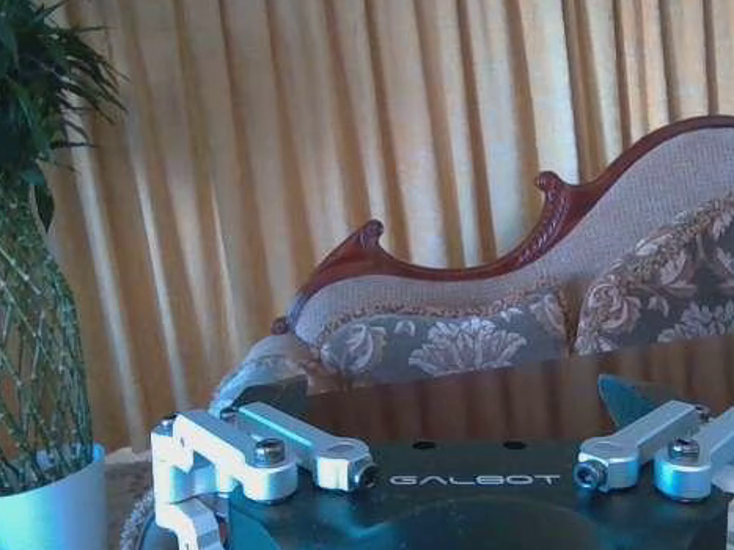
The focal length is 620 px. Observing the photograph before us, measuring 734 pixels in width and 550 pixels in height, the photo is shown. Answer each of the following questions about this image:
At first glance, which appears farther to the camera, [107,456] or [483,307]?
[107,456]

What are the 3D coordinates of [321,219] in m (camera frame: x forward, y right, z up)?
(2.431, -0.172, 0.219)

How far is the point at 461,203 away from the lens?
7.882ft

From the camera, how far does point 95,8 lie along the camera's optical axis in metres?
2.300

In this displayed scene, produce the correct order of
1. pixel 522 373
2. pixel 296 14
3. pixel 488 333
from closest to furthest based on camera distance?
pixel 522 373, pixel 488 333, pixel 296 14

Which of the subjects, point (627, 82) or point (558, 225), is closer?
point (558, 225)

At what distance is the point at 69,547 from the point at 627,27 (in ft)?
8.446

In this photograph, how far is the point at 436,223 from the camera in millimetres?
2407

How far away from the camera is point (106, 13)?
2.302 meters

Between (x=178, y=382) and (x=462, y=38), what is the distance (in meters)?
1.736

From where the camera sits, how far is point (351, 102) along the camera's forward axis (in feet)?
7.688

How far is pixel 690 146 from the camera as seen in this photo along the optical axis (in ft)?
5.918

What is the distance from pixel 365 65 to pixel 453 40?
1.142ft

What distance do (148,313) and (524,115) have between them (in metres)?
1.645

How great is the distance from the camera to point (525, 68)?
230.4cm

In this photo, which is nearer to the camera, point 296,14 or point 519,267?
point 519,267

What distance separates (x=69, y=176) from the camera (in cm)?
240.6

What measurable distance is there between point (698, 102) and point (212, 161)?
76.19 inches

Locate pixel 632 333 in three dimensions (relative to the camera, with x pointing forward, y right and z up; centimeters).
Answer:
(158.1, 69.9, -15.6)

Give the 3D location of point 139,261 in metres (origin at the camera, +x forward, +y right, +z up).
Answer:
(2.458, -0.866, 0.055)

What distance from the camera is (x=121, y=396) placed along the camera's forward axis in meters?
2.540

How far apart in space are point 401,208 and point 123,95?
3.673 feet

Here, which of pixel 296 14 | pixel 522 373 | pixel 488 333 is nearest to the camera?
pixel 522 373
